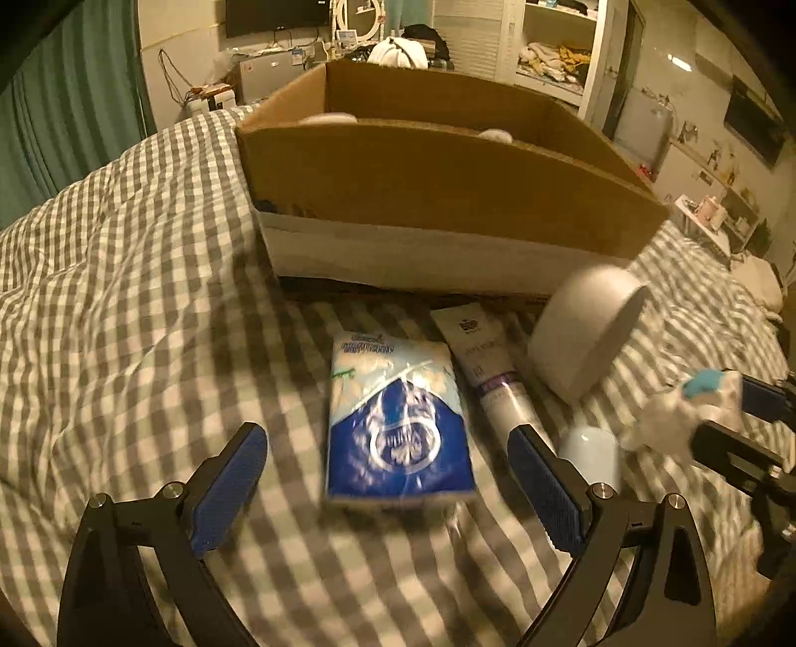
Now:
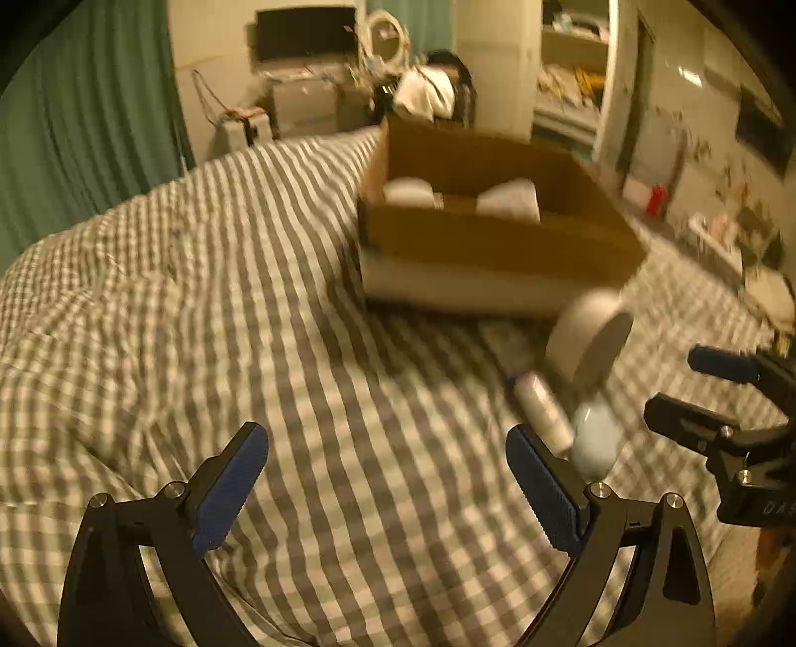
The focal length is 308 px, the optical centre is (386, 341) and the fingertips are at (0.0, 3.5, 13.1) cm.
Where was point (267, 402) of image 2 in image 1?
[140, 429]
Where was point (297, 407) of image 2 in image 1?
[170, 435]
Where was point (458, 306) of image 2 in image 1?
[404, 284]
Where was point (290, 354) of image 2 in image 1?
[174, 359]
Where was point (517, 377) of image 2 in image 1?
[487, 383]
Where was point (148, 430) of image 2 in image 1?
[51, 455]
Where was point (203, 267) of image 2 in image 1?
[117, 253]
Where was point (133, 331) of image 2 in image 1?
[43, 336]
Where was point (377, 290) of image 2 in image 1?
[285, 264]
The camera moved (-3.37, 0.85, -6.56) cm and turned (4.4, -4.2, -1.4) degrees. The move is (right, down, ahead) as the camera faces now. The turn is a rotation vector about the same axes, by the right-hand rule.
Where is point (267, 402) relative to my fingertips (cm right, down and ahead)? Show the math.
Same point in image 1: (140, 429)
Lens distortion: too large to triangulate
Estimated depth: about 17.3 cm
Right of the camera: about -7.2 cm
Down from the camera: about 3.7 cm
From the fingertips = (right, down, depth) - fingertips = (-7.2, 3.7, 17.3) - (0.0, 3.5, 13.1) = (-7.2, 0.2, 4.2) cm
Between the fingers? no
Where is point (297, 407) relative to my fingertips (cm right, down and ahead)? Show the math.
Same point in image 1: (170, 435)
Lens distortion: too large to triangulate
Estimated depth: about 17.4 cm
Right of the camera: about -5.3 cm
Down from the camera: about 3.9 cm
From the fingertips = (right, down, depth) - fingertips = (-5.3, 3.9, 17.4) - (0.0, 3.5, 13.1) = (-5.3, 0.4, 4.3) cm
Between the fingers? no
